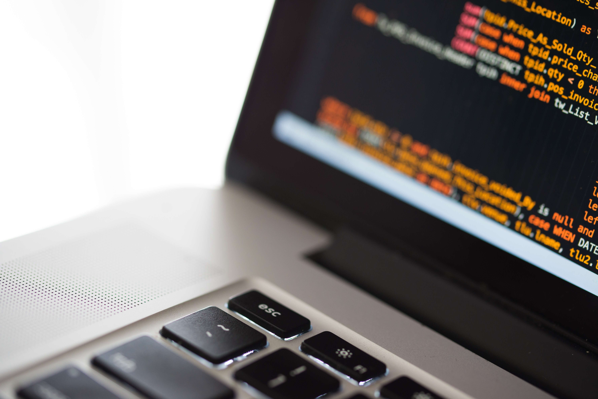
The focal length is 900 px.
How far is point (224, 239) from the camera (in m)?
0.209
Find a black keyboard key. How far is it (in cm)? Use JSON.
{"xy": [213, 335], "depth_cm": 16.8}
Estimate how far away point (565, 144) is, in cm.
18.2
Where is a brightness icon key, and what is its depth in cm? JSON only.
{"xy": [344, 357], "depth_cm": 16.8}
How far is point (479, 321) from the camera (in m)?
0.189
